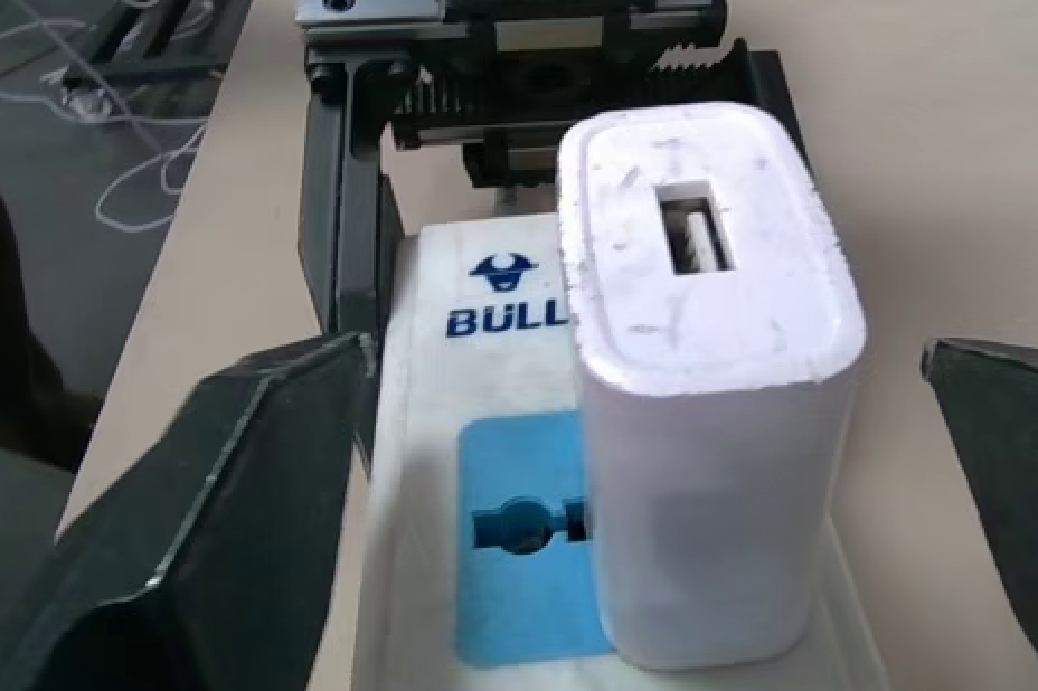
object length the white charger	0.064 metres
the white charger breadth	0.026 metres
